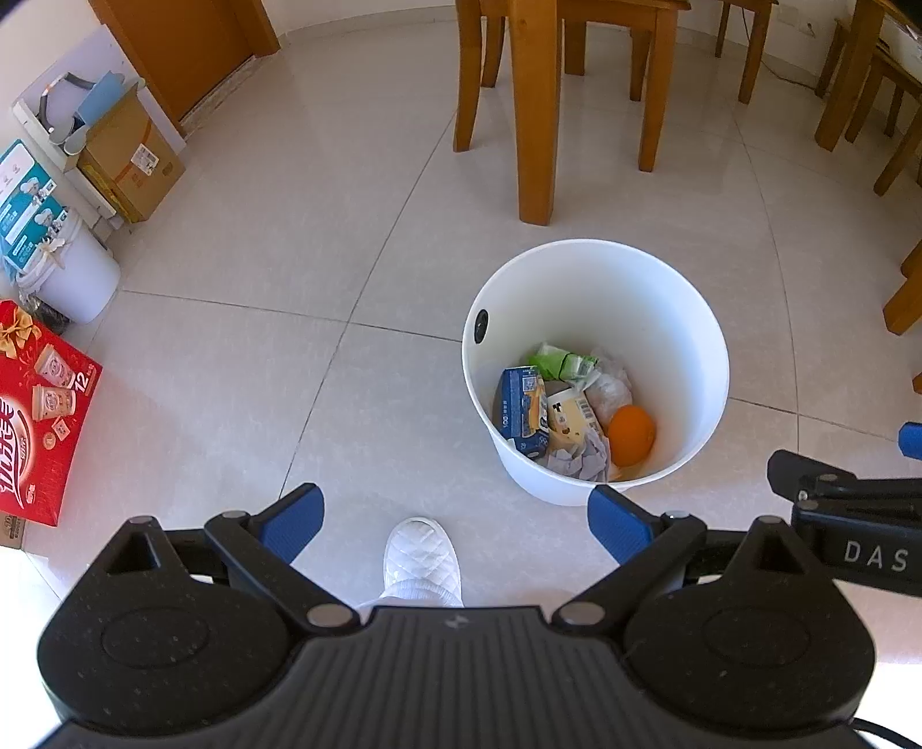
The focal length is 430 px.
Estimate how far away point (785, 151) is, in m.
0.77
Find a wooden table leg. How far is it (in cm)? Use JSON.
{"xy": [529, 133], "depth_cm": 57.0}
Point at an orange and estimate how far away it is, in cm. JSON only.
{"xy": [632, 430], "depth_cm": 47.3}
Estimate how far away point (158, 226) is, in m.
0.96
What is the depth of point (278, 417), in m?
0.66
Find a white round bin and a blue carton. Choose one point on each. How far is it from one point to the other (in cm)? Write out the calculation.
White round bin: at (577, 295), depth ≈ 46.1 cm
Blue carton: at (523, 401), depth ≈ 50.0 cm
Offset across the image ≈ 13.3 cm
Depth offset = 50.0 - 46.1 = 3.9 cm
Total distance = sqrt(offset across the image^2 + depth offset^2) = sqrt(13.3^2 + 3.9^2) = 13.9 cm
